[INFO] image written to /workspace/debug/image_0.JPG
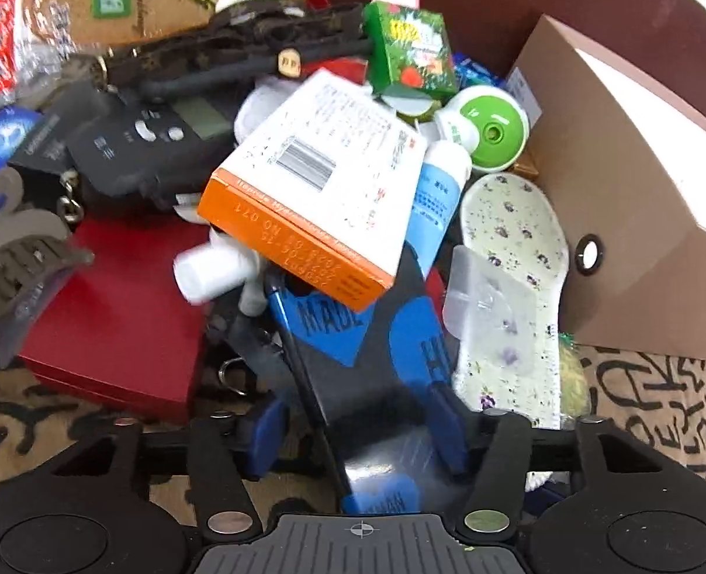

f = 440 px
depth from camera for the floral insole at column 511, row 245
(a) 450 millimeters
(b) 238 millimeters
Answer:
(b)
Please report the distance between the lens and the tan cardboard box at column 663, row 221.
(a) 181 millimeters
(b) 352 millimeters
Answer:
(a)
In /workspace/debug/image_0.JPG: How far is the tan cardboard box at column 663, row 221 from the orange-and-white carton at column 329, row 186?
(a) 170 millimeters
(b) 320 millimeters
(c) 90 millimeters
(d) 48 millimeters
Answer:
(a)
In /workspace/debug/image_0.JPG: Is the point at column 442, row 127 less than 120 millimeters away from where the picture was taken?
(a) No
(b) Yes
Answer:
(a)
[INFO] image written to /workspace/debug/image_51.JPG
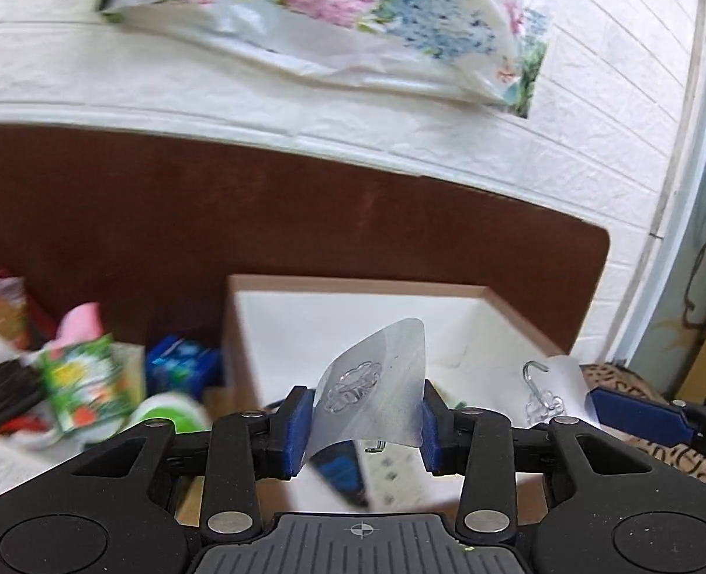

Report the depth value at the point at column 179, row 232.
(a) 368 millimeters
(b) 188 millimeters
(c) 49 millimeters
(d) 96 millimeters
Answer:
(a)
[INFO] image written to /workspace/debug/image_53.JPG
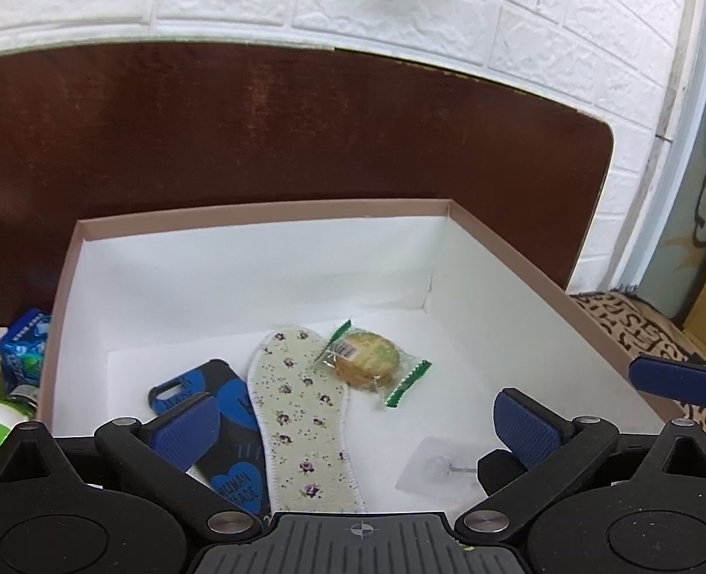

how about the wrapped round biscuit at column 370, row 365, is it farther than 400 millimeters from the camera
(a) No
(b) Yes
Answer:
(a)
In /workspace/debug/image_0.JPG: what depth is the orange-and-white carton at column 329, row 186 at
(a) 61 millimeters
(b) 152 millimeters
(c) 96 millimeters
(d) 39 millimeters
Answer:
(b)
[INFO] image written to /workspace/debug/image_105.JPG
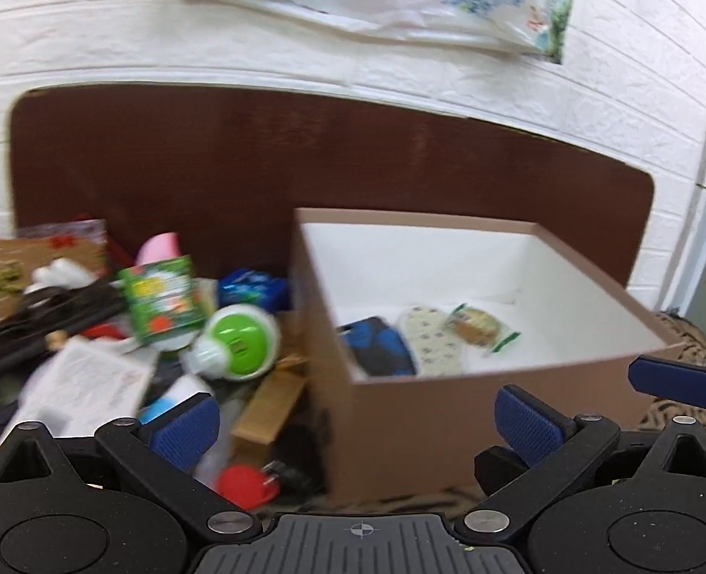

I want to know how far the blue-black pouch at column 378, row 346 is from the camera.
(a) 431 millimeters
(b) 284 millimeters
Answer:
(a)
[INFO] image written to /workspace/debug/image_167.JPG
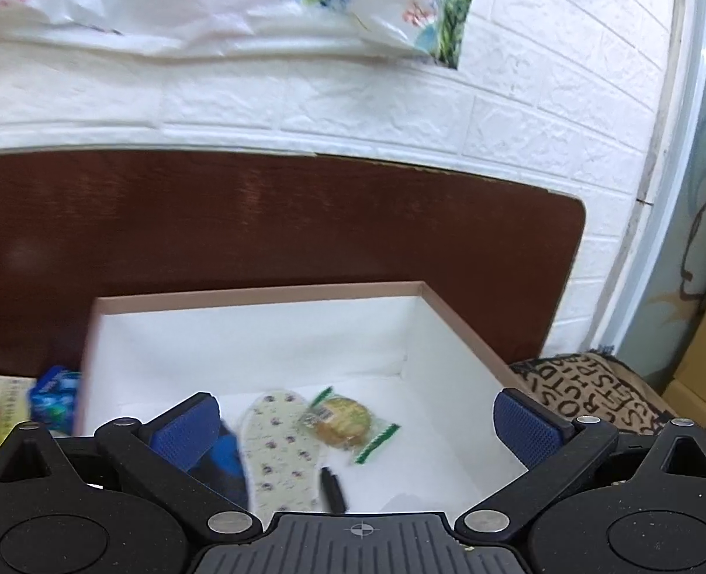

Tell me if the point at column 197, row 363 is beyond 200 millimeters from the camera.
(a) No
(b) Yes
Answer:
(b)
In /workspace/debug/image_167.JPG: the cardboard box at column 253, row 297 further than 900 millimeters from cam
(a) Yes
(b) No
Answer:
(b)
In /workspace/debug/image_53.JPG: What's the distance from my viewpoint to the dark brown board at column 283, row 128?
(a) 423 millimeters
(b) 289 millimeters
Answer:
(b)
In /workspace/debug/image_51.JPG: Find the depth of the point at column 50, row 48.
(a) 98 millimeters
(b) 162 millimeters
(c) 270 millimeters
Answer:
(c)
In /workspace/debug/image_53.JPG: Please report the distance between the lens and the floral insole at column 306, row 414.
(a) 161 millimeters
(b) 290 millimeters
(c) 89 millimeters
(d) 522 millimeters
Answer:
(b)
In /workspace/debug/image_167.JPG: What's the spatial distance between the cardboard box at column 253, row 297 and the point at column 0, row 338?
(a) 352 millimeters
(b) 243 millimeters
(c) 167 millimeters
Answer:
(b)
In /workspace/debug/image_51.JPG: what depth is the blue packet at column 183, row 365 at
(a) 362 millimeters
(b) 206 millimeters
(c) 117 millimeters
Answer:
(a)
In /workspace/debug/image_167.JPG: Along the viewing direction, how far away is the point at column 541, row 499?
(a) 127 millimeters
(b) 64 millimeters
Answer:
(b)
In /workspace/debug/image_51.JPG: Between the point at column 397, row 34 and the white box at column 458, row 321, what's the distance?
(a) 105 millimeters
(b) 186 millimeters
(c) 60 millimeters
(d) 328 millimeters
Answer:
(d)
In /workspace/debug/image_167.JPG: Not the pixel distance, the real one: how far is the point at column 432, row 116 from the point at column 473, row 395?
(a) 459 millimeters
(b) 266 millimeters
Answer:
(b)
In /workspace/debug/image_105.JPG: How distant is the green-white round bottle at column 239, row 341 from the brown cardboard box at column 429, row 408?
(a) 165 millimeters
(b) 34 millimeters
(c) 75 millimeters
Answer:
(a)
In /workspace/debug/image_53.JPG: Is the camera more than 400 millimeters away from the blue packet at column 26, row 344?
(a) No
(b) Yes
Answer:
(a)
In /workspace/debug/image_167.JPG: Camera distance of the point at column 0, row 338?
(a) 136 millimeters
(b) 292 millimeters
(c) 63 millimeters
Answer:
(b)
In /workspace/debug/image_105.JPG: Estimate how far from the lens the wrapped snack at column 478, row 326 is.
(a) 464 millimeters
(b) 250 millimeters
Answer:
(a)
